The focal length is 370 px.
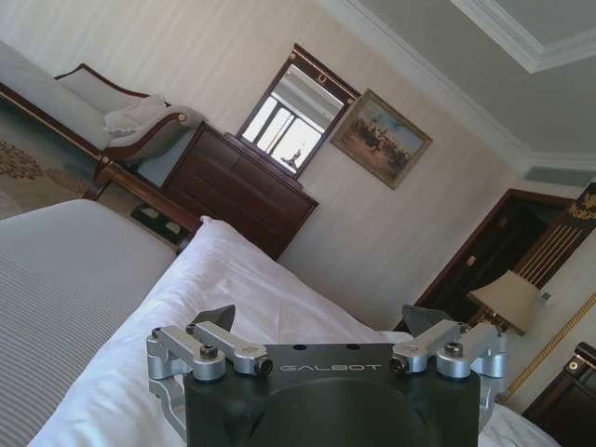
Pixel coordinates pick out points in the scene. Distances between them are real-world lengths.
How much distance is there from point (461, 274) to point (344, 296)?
3.933 feet

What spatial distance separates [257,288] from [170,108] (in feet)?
6.379

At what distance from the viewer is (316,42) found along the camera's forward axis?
329.8 cm

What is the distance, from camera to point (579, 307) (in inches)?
90.78

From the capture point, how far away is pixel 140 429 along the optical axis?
509mm

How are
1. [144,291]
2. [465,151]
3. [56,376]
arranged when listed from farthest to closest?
[465,151] > [144,291] > [56,376]

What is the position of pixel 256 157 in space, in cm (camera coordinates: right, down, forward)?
(-35.2, -57.7, 301.4)

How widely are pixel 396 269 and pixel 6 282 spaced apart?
3444 mm

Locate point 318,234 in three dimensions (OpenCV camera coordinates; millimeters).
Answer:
(196, 61, 3682)

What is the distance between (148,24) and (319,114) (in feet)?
5.533

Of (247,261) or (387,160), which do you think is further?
(387,160)

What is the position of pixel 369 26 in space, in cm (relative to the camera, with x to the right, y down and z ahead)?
(63.2, -182.4, 329.4)

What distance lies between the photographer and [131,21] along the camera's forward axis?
3.166 metres

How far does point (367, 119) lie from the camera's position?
11.349 feet

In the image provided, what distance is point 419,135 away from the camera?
3522 millimetres

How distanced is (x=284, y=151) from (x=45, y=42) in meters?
2.270

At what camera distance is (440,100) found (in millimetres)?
3473

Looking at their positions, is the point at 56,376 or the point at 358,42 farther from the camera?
the point at 358,42

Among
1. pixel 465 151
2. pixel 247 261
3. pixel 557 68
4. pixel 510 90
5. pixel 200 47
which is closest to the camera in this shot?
pixel 247 261

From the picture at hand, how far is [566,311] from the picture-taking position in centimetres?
236.0

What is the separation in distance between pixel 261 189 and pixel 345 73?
1.370 meters

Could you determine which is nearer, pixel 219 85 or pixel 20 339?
pixel 20 339

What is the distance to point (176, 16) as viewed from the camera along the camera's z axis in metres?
3.179
